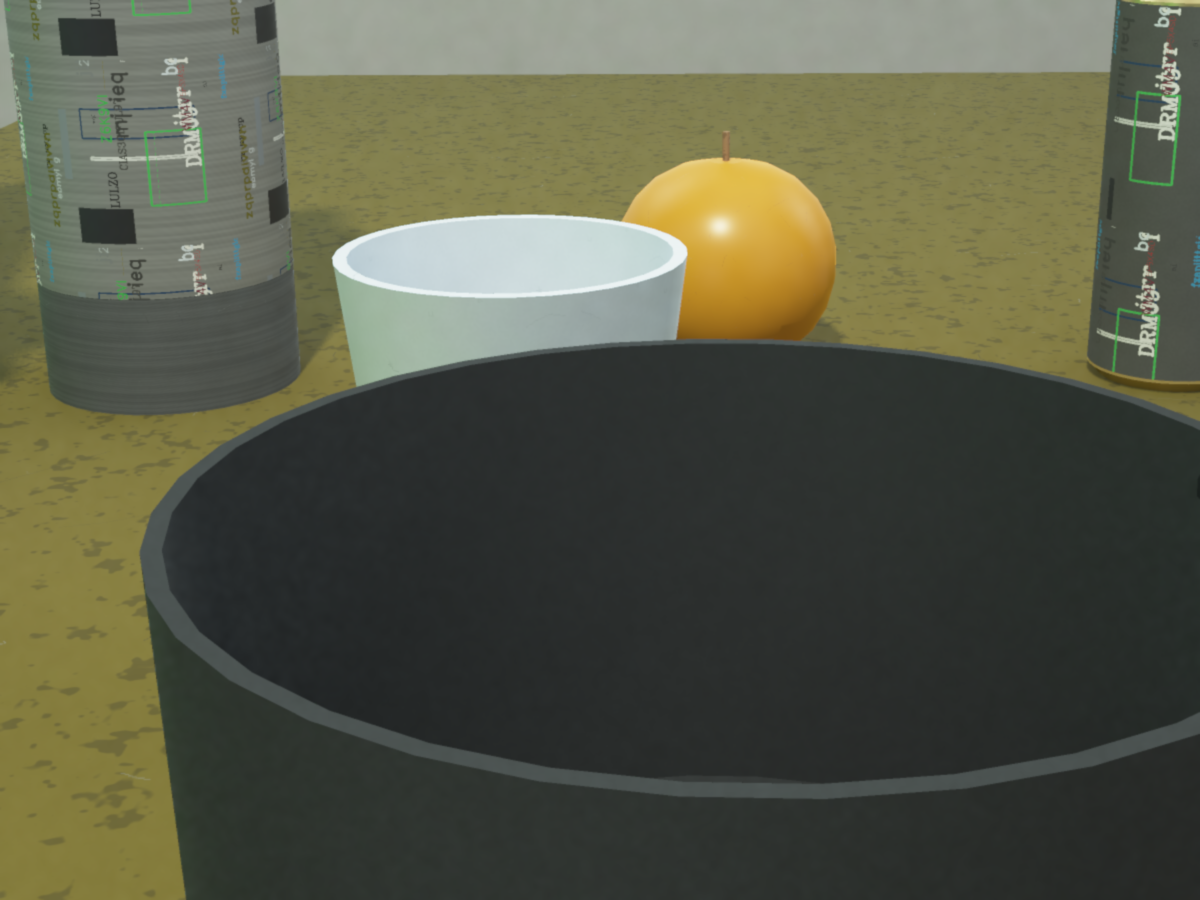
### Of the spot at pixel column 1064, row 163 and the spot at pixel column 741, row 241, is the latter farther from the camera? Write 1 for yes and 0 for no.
0

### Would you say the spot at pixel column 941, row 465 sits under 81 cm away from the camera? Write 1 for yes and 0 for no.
1

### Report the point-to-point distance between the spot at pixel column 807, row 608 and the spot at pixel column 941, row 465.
4.1 cm

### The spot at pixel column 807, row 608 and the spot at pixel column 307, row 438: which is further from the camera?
The spot at pixel column 807, row 608 sits farther back.

